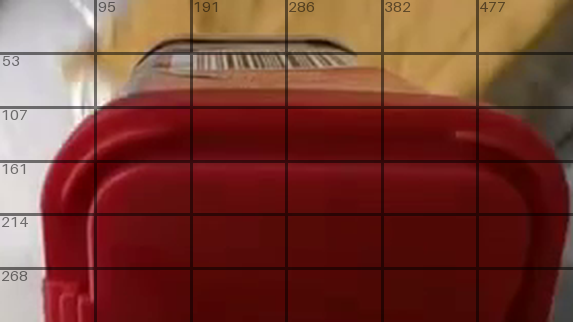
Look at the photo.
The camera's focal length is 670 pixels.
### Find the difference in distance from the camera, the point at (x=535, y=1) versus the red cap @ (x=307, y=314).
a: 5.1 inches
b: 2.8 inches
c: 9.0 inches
c

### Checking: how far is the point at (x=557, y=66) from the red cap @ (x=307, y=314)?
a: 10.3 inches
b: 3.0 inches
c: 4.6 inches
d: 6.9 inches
a

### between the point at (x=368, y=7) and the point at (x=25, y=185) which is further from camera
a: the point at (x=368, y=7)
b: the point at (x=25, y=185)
b

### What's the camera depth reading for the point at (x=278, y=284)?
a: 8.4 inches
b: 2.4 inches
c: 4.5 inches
b

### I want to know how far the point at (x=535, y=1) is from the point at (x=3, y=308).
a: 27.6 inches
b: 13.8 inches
b

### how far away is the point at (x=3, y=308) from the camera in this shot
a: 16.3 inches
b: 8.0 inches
a

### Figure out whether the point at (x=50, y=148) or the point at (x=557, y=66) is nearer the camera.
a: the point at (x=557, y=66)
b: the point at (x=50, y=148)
a

